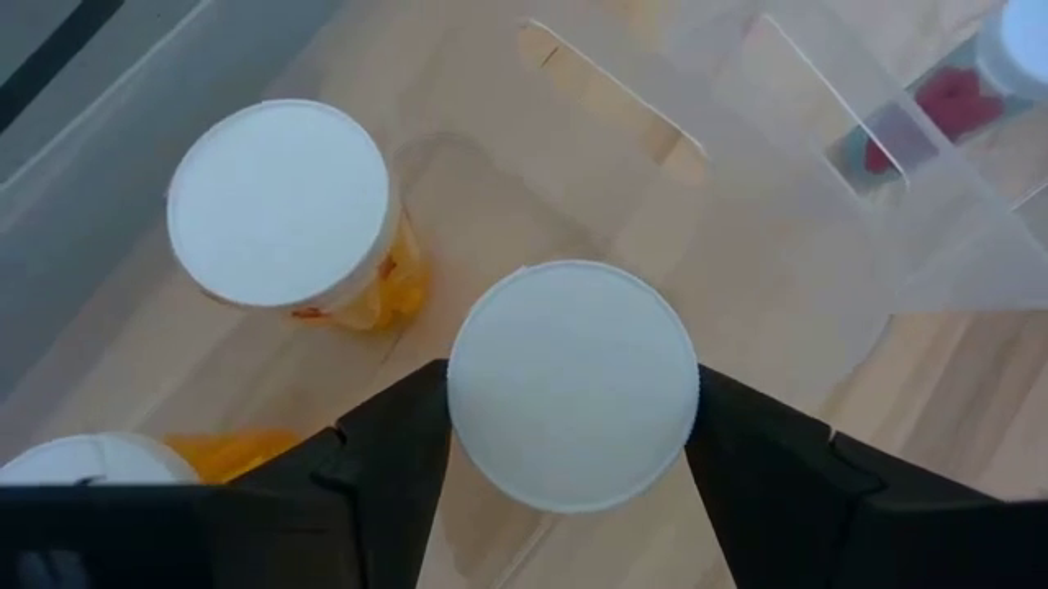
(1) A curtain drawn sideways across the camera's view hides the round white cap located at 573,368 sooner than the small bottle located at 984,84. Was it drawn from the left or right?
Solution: left
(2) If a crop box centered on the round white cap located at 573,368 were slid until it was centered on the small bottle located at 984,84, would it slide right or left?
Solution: right
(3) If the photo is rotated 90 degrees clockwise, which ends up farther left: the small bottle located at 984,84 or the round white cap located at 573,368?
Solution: the round white cap
